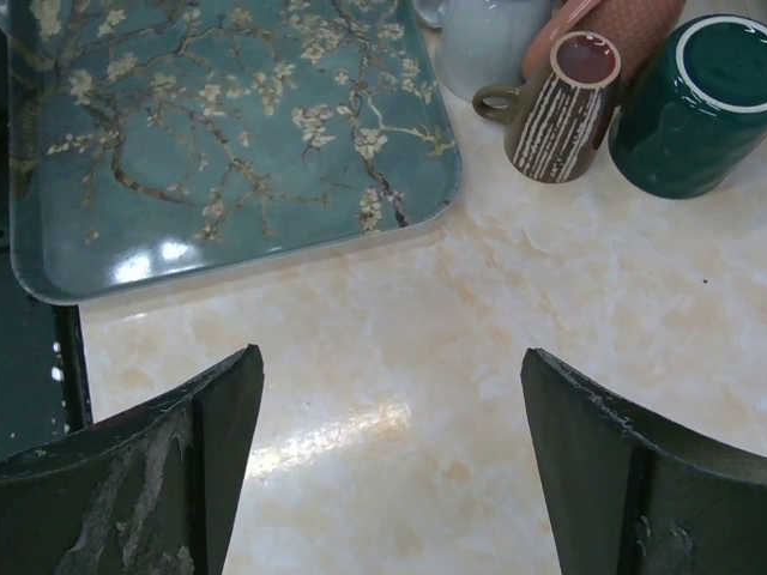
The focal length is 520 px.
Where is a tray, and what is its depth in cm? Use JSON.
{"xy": [231, 132], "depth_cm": 37.9}
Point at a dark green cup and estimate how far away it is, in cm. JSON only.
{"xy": [718, 86], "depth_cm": 29.5}
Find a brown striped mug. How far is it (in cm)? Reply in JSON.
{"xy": [556, 110], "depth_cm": 31.1}
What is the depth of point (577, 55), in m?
0.30
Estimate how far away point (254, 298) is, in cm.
34.7
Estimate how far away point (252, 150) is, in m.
0.37
